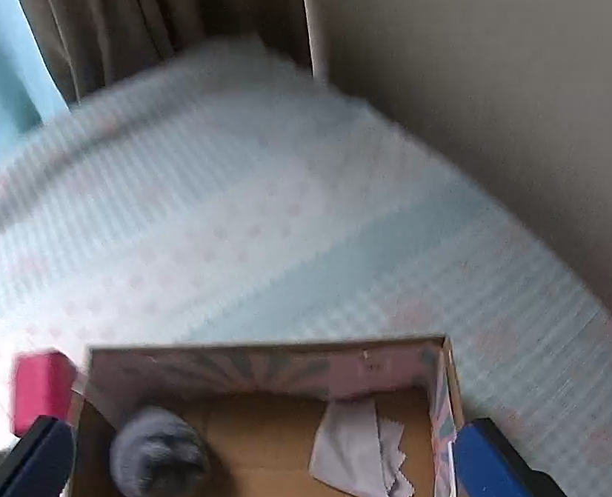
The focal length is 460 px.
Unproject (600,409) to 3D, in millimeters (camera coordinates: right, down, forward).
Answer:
(321, 160, 393)

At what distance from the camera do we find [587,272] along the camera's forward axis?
0.609 metres

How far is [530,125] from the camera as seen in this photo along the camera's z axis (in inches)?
23.38

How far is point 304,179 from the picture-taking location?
610mm

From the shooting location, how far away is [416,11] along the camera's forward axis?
2.183 feet

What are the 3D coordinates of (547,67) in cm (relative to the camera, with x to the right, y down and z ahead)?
(32.7, -24.8, 51.7)

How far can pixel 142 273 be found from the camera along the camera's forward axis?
539mm

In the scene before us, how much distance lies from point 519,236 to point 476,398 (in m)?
0.228

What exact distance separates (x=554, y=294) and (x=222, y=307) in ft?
1.284

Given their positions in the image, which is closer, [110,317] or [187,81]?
[110,317]

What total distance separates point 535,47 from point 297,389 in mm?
527

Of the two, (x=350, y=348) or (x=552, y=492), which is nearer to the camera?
(x=552, y=492)

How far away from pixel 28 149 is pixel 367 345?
2.077ft

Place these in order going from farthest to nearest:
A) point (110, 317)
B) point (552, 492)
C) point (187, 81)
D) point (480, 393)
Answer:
point (187, 81)
point (110, 317)
point (480, 393)
point (552, 492)

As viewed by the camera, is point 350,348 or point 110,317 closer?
point 350,348

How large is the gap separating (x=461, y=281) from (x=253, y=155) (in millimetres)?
338

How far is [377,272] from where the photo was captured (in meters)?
0.515

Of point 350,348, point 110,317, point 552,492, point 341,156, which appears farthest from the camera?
point 341,156

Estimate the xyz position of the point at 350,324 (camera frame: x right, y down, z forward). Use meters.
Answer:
(0.047, 0.080, 0.476)

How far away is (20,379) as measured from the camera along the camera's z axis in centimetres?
42.1

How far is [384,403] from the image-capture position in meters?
0.414

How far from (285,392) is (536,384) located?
0.262 metres

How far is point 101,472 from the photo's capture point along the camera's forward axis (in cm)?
34.3
